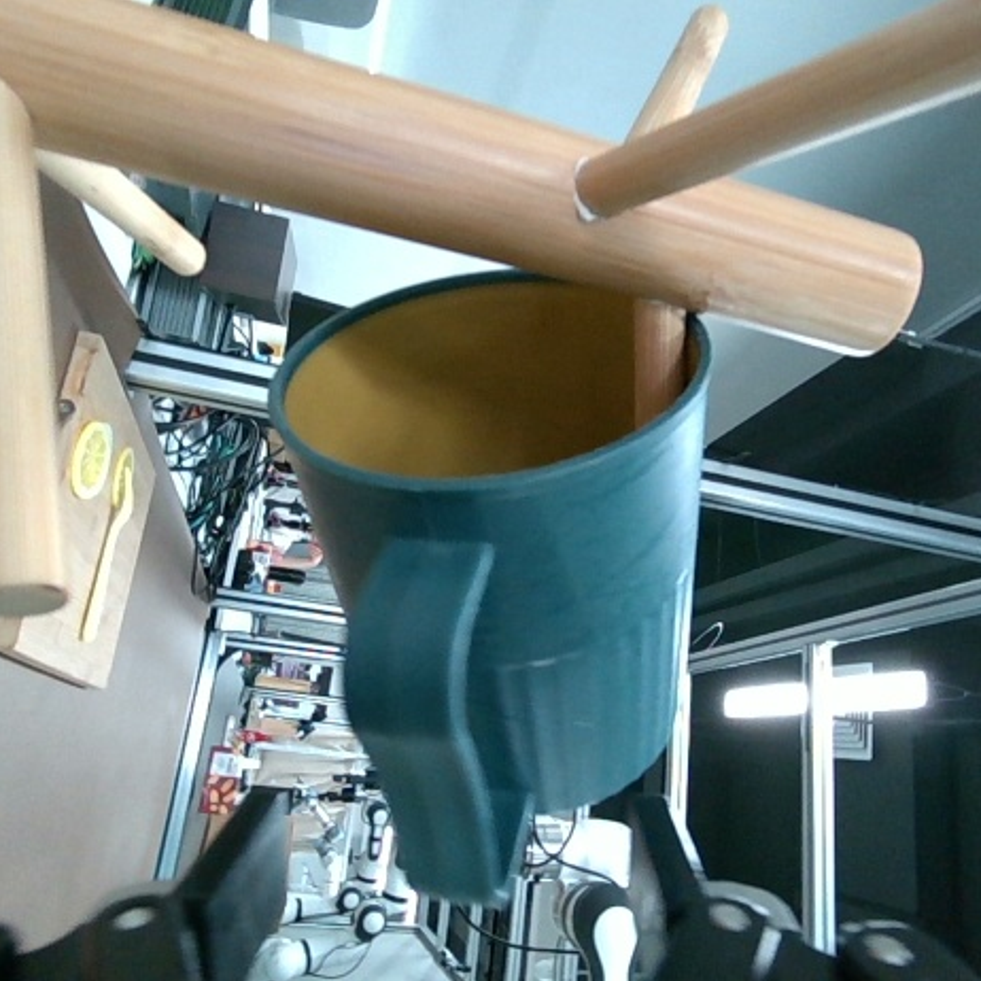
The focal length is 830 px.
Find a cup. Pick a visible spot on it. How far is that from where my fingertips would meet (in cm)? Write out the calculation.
Where the fingertips would meet: at (460, 827), depth ≈ 16.4 cm
Cup: at (508, 529), depth ≈ 13.2 cm
Forward = object depth - fingertip depth = 13.2 - 16.4 = -3.2 cm
Right of the fingertips ≈ 1.0 cm
Down from the fingertips ≈ -6.0 cm
Straight-line distance = sqrt(forward^2 + right^2 + down^2) = sqrt((-3.2)^2 + 1.0^2 + (-6.0)^2) = 6.9 cm
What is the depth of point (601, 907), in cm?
107.9
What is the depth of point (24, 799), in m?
0.68
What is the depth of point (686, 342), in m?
0.16
